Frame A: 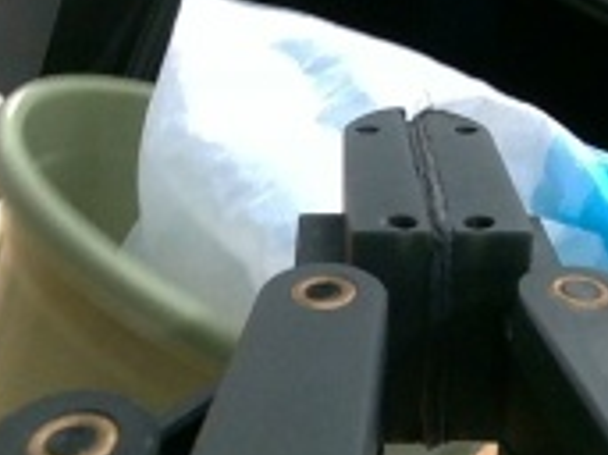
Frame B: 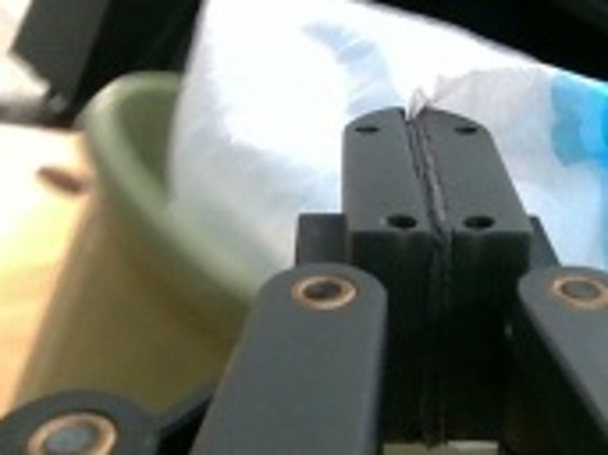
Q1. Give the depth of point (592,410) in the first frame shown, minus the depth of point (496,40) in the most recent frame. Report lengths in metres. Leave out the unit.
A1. -1.40

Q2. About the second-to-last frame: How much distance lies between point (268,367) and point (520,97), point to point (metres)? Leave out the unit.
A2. 1.40

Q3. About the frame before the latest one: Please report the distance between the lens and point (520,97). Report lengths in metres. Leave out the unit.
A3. 1.38

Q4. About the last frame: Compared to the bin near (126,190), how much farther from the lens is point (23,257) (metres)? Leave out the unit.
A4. 0.31

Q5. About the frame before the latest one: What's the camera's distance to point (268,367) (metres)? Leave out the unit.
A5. 0.07

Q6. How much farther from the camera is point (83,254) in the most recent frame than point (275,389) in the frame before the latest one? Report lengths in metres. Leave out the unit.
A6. 0.19

